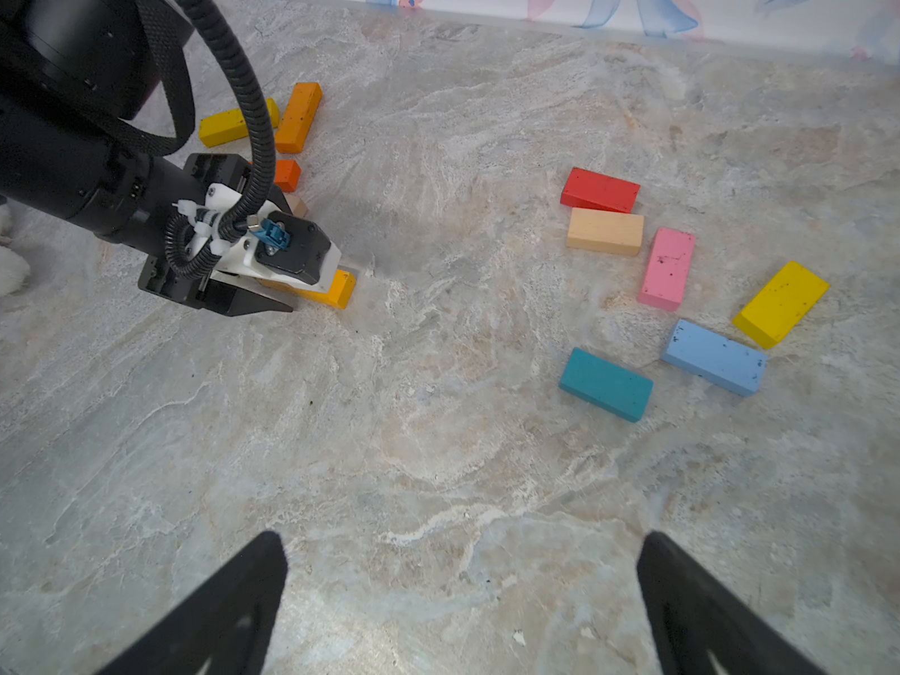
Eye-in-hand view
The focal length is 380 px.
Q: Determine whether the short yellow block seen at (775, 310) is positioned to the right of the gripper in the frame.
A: yes
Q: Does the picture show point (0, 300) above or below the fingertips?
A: Point (0, 300) appears above the fingertips in the picture.
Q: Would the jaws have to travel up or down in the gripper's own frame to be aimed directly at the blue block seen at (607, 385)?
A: In the gripper's own frame, the vertical direction toward the blue block seen at (607, 385) is down.
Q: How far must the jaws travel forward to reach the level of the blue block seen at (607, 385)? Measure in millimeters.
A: It's 171 mm.
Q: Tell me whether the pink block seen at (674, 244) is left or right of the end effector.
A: From what I can see, right.
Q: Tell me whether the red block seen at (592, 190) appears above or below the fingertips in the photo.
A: The red block seen at (592, 190) appears above the fingertips in the photo.
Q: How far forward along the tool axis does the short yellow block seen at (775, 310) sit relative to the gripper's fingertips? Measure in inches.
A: The short yellow block seen at (775, 310) is 7.7 in ahead.
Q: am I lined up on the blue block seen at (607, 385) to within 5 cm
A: no
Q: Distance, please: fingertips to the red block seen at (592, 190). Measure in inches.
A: About 12.5 in from the red block seen at (592, 190).
